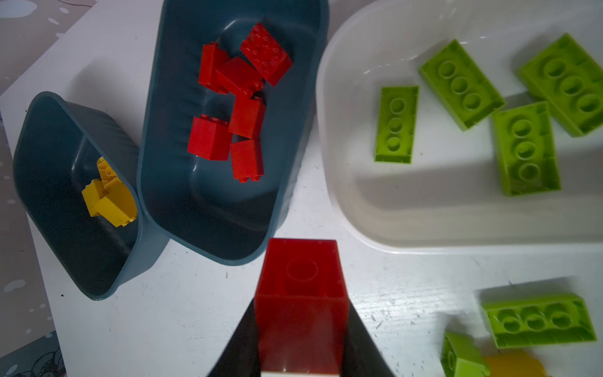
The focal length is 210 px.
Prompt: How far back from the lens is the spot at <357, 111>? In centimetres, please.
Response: ~20.7 cm

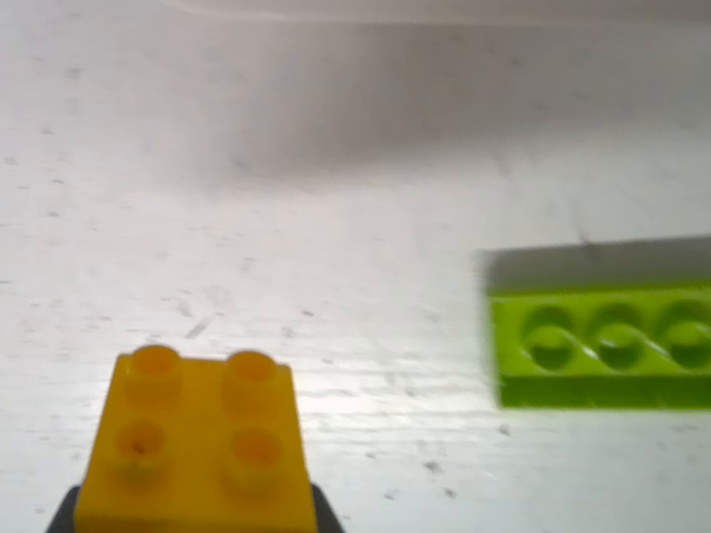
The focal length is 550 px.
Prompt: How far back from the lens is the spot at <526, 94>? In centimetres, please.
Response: ~17.2 cm

